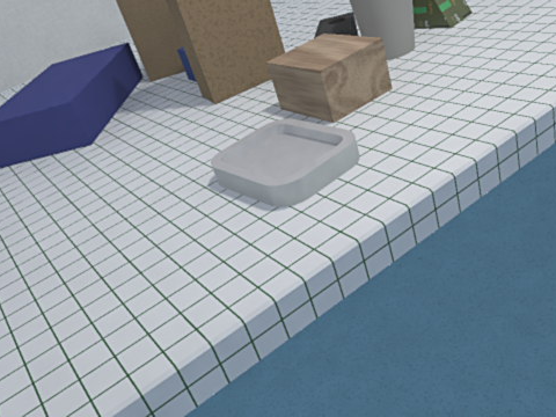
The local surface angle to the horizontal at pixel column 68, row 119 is 90 degrees.
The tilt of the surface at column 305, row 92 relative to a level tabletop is 90 degrees.
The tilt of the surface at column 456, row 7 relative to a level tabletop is 63 degrees.
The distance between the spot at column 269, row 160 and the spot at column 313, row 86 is 0.081 meters.
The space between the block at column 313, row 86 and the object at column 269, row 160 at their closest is 0.029 meters.
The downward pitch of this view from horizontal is 29 degrees.
